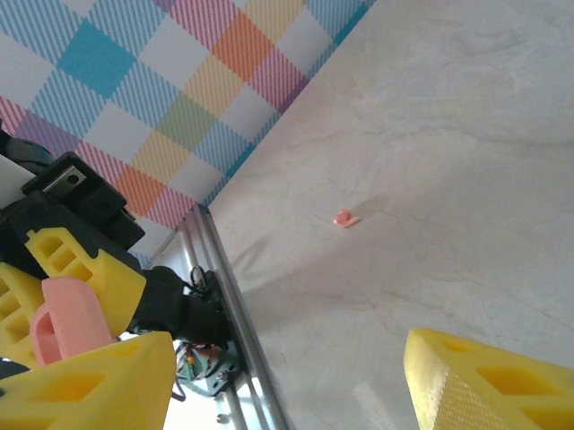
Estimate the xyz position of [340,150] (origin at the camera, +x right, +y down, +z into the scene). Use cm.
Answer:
(8.4, -9.6, 51.3)

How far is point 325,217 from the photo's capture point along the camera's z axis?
474mm

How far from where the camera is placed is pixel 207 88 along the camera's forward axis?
0.651 m

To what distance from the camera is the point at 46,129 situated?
58.7 centimetres

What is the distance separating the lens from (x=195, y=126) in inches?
26.80

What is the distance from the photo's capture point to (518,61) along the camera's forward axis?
1.221ft

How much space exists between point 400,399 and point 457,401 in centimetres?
28.2

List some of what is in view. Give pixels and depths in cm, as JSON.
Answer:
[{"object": "tabletop", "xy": [449, 134], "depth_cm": 39.3}]

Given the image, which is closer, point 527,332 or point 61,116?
point 527,332

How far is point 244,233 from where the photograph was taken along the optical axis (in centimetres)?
58.9

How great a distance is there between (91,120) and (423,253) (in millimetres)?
573

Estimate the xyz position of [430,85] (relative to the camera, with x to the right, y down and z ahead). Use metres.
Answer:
(0.188, -0.166, 0.444)

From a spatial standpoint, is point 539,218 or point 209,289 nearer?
point 539,218

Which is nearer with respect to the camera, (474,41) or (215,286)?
(474,41)

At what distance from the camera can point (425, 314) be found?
32.6cm

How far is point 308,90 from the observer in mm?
644

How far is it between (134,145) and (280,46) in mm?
330

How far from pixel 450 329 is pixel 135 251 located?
0.663m
